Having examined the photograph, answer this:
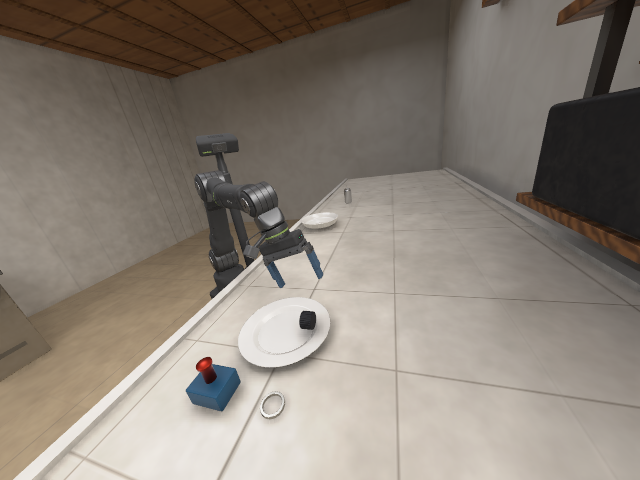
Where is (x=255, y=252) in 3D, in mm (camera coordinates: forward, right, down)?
(488, -140, 27)

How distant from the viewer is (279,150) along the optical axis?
15.547 ft

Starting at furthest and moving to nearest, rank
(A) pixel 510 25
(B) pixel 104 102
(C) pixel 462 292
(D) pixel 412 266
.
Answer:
1. (B) pixel 104 102
2. (A) pixel 510 25
3. (D) pixel 412 266
4. (C) pixel 462 292

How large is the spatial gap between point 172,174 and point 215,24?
2.865 metres

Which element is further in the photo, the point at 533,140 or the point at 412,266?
the point at 533,140

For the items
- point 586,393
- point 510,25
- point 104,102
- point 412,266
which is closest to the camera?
point 586,393

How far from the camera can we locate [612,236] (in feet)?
1.922

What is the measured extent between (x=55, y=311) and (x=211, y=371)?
4.039m

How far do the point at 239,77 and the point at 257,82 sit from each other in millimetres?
393

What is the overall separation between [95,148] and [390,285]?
4.969 meters

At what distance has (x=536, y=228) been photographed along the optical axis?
42.83 inches

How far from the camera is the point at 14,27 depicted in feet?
8.633

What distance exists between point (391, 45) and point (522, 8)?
102.34 inches

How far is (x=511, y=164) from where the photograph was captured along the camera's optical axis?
5.468 feet

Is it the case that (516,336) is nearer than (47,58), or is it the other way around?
(516,336)

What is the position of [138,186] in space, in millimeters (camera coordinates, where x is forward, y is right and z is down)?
(4164, -3354, -989)

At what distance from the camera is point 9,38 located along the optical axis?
2.784m

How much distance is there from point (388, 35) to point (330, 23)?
0.941 meters

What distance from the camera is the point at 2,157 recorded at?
271.6 centimetres

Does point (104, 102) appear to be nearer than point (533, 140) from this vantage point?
No

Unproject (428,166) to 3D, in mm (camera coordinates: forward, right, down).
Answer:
(4096, 1972, -1336)

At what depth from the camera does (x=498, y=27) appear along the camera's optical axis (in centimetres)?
181.9

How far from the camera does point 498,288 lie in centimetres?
73.8
